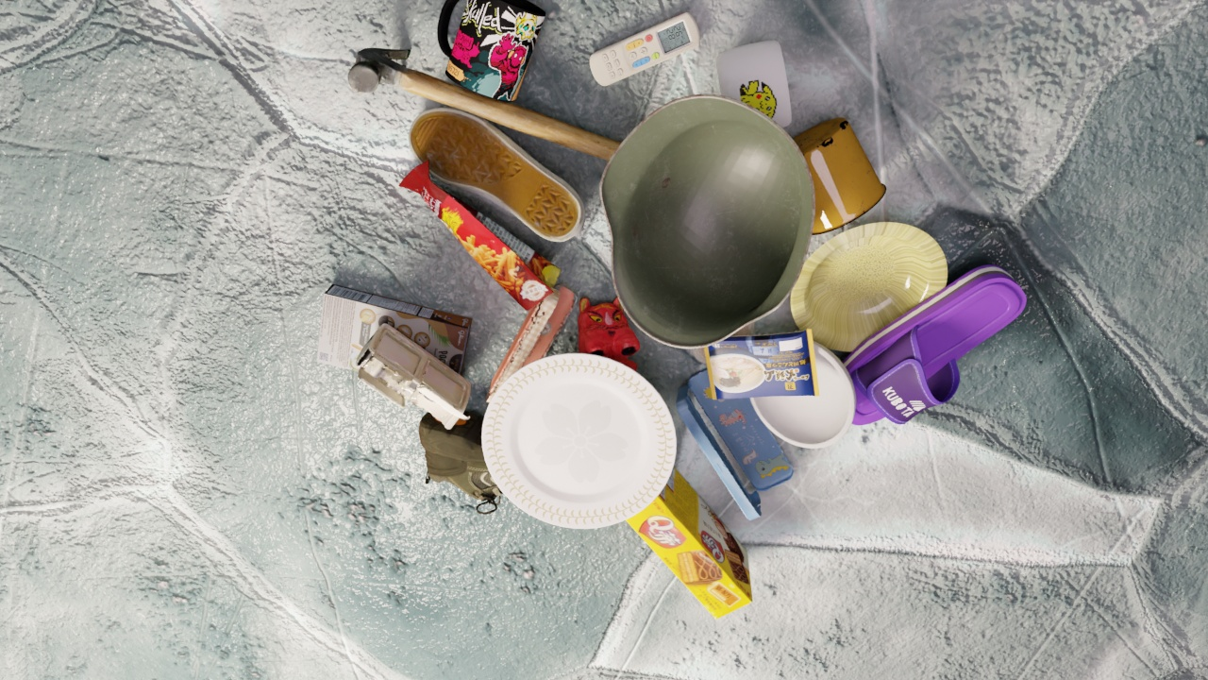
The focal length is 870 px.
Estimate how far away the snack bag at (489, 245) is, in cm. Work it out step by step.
Edges: (415, 166), (548, 295)
Real span across the view ~ 21.7 cm
Span in pixels = sqrt((548 - 415)**2 + (295 - 166)**2) = 185 px
Depth = focal length * real span / span in pixels = 870 * 21.7 / 185 = 102.0 cm
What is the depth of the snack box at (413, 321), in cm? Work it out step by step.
Edges: (320, 322), (464, 351)
Real span across the view ~ 19.2 cm
Span in pixels = sqrt((464 - 320)**2 + (351 - 322)**2) = 147 px
Depth = focal length * real span / span in pixels = 870 * 19.2 / 147 = 113.6 cm
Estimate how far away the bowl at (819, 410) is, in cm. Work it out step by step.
Edges: (774, 435), (846, 369)
Real span across the view ~ 12.3 cm
Span in pixels = sqrt((846 - 774)**2 + (435 - 369)**2) = 98 px
Depth = focal length * real span / span in pixels = 870 * 12.3 / 98 = 109.2 cm
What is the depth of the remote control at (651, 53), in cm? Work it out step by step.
Edges: (591, 74), (698, 27)
Real span across the view ~ 12.9 cm
Span in pixels = sqrt((698 - 591)**2 + (74 - 27)**2) = 117 px
Depth = focal length * real span / span in pixels = 870 * 12.9 / 117 = 95.9 cm
